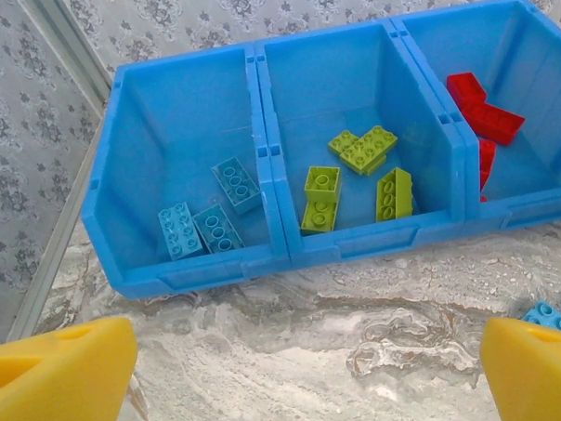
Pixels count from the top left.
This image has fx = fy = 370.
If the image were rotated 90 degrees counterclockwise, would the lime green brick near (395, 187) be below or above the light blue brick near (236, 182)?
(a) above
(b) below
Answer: a
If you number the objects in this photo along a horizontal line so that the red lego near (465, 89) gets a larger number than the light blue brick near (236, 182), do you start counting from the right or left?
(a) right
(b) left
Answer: b
